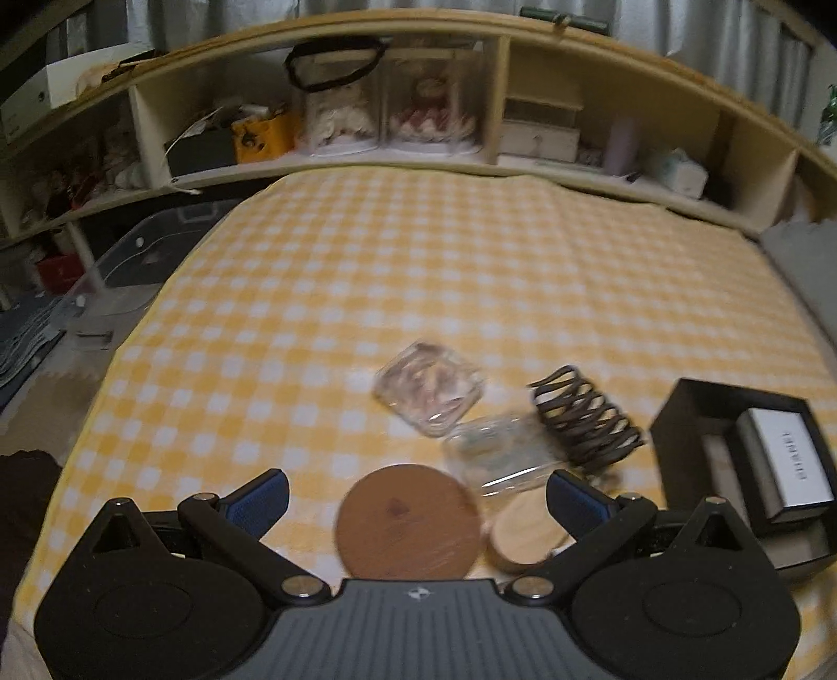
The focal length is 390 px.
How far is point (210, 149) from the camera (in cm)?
60.4
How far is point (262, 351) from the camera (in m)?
0.331
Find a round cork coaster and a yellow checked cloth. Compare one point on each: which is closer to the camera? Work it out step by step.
Round cork coaster: at (408, 522), depth ~ 24.1 cm
Yellow checked cloth: at (248, 369), depth ~ 31.8 cm
Comparison: 24.1 < 31.8
Answer: round cork coaster
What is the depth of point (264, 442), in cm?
27.7
